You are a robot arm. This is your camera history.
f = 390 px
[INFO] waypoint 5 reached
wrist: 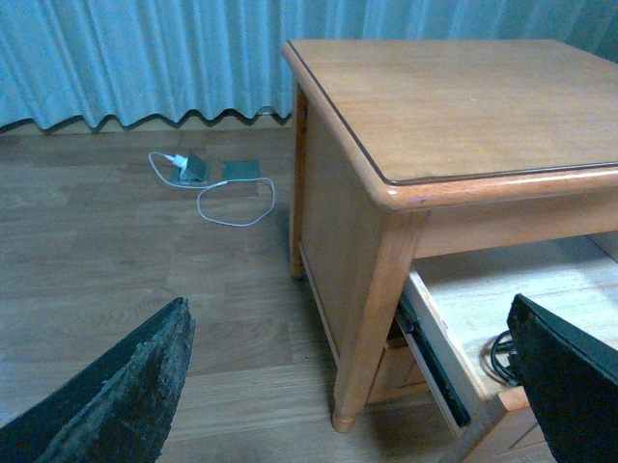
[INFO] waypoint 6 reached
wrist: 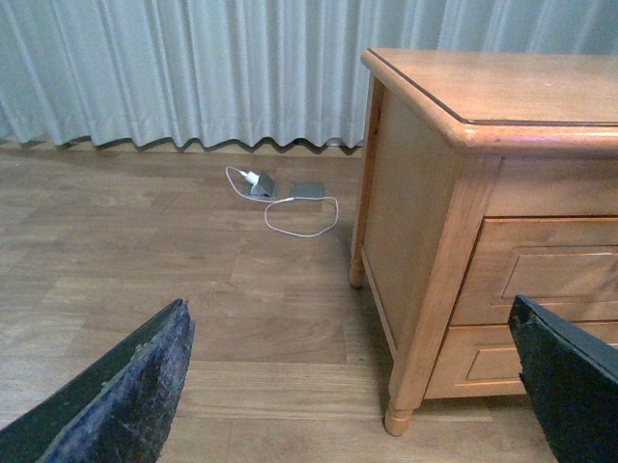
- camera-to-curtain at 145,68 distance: 140.7 cm
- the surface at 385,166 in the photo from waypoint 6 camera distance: 61.6 cm
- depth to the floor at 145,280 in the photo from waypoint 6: 92.2 cm
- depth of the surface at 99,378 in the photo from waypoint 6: 6.9 cm
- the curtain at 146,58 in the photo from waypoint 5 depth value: 130.3 cm
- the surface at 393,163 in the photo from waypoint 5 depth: 30.7 cm
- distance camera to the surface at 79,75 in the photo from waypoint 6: 140.3 cm
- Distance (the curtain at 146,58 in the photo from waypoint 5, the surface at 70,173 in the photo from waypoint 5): 46.5 cm
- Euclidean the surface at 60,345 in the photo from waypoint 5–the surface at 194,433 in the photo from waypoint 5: 33.9 cm
